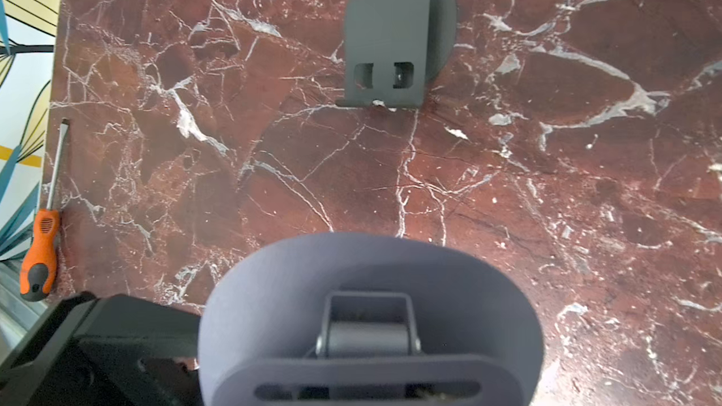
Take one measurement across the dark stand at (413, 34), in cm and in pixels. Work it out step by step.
Actual span ≈ 7.5 cm
Edge pixels: (343, 28), (454, 39)
Span in pixels = √((454 - 343)² + (39 - 28)²) = 112 px
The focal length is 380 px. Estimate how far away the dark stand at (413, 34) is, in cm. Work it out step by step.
Depth = focal length × actual span / span in pixels = 380 × 7.5 / 112 = 25.4 cm
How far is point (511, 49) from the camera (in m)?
0.237
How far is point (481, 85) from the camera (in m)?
0.245
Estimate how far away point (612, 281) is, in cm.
22.0
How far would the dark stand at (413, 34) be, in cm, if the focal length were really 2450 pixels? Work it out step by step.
Depth = focal length × actual span / span in pixels = 2450 × 7.5 / 112 = 164.1 cm
